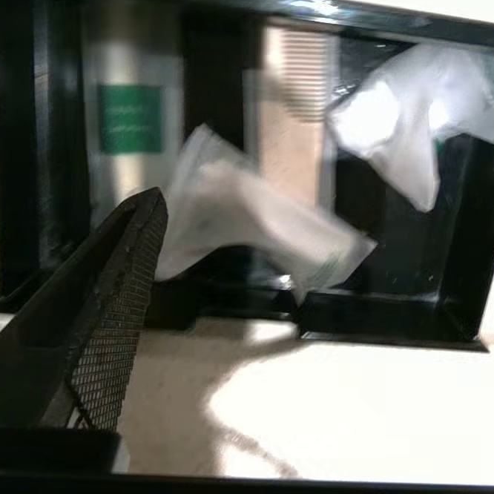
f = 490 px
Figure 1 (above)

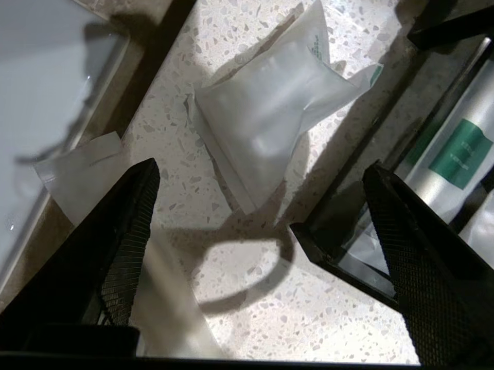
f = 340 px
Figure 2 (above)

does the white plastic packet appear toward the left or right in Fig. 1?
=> right
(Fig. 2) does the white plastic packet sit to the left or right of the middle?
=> left
